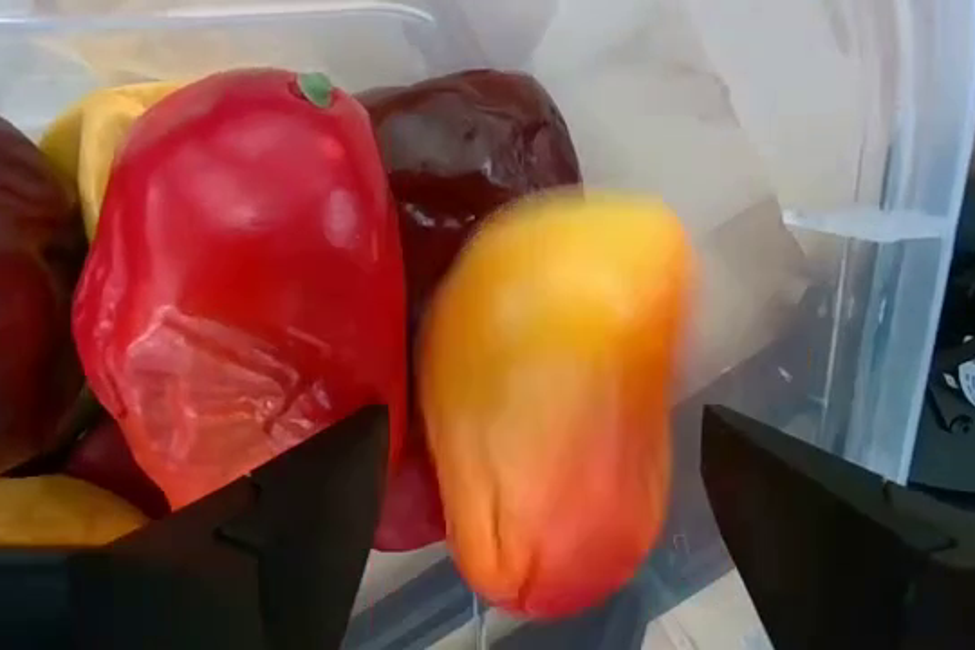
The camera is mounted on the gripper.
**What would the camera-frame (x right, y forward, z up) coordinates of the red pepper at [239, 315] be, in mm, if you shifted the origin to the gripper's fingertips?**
-55, -6, 21

